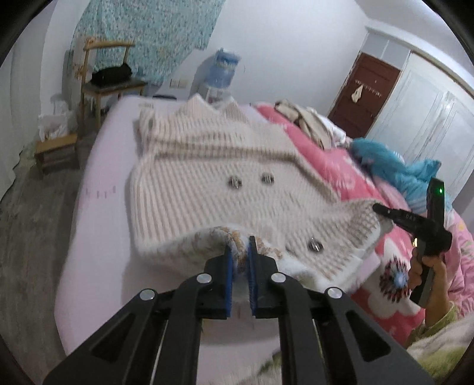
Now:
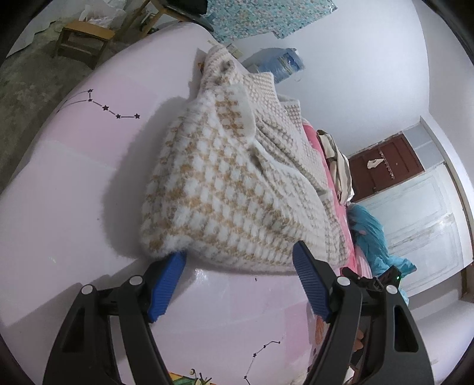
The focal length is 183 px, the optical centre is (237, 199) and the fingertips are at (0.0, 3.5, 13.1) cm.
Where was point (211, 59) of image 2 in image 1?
[141, 124]
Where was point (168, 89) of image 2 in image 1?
[126, 162]
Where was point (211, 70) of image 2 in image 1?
[143, 132]
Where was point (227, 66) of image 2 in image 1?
[152, 123]
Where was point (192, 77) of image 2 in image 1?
[135, 144]
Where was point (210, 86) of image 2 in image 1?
[145, 145]
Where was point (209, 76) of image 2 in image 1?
[144, 137]
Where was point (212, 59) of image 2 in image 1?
[142, 124]
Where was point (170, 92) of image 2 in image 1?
[128, 163]
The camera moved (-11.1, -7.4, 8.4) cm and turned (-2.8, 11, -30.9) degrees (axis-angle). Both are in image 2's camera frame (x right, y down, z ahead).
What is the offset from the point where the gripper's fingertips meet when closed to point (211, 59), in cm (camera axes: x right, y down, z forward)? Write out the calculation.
Match in image 1: (141, 124)
Lens distortion: too large to triangulate
Depth by eye ~ 21.5 cm
Right of the camera ~ -4.0 cm
Down from the camera ~ -21.4 cm
Offset = (right, down, depth) - fingertips = (-4.0, -21.4, 21.5) - (0.0, 3.5, 13.1) = (-4.0, -24.9, 8.4) cm
Between the fingers? no
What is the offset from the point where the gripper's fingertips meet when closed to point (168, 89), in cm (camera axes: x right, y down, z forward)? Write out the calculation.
Match in image 1: (126, 162)
Lens distortion: too large to triangulate
Depth by eye ~ 14.8 cm
Right of the camera ~ -6.9 cm
Down from the camera ~ -11.0 cm
Offset = (right, down, depth) - fingertips = (-6.9, -11.0, 14.8) - (0.0, 3.5, 13.1) = (-6.9, -14.5, 1.7) cm
Between the fingers? no
